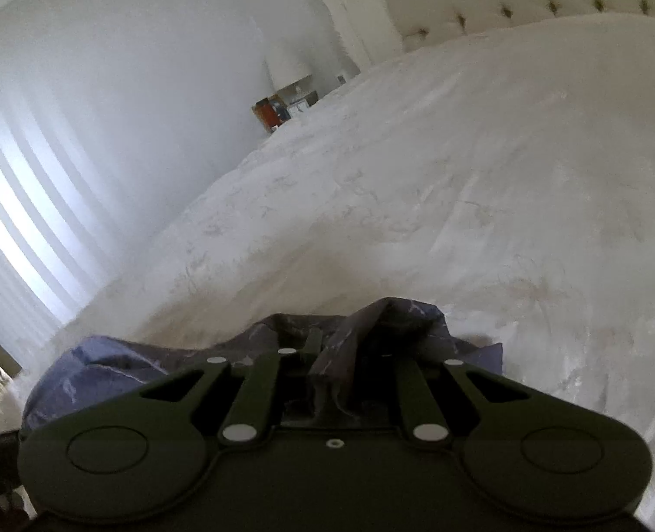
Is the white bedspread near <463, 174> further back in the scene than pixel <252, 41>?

nope

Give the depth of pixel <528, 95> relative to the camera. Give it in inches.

15.1 in

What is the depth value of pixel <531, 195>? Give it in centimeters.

26.2 cm

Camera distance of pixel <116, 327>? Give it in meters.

0.492 m

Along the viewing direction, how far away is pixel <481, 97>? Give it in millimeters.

453 mm

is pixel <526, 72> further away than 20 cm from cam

yep

